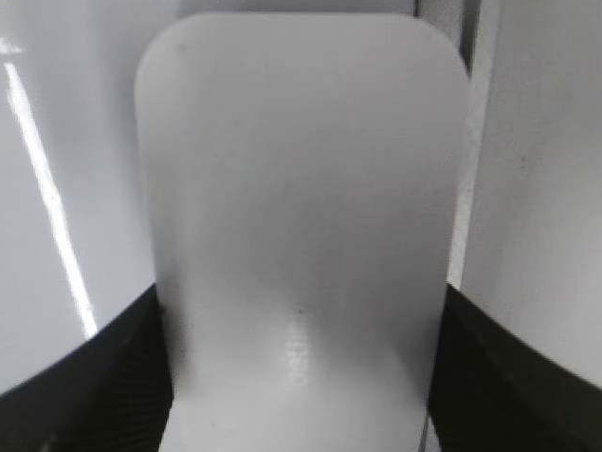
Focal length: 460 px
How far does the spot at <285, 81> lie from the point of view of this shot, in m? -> Maybe 0.084 metres.
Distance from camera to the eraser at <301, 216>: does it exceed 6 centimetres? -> Yes
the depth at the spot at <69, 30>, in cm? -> That's 11.0 centimetres.
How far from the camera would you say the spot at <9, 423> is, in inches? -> 2.5 inches from the camera.
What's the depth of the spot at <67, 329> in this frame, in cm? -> Approximately 15.4 centimetres.
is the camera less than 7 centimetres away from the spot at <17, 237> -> No
